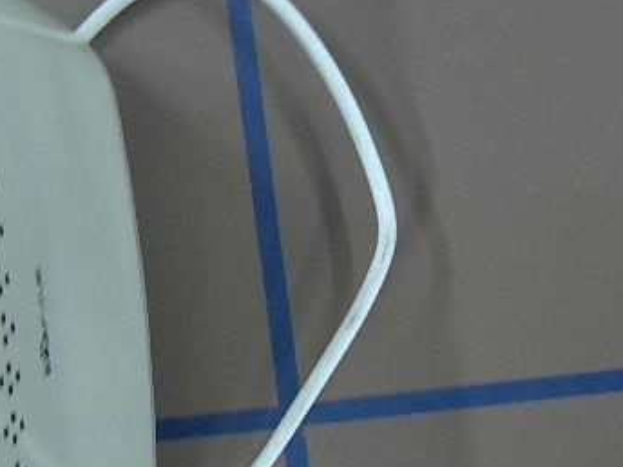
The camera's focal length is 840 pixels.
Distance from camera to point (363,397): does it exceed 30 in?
no

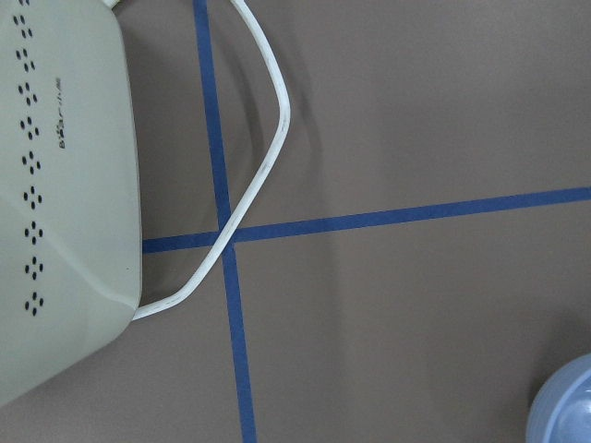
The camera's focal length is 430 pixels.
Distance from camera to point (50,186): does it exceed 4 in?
yes

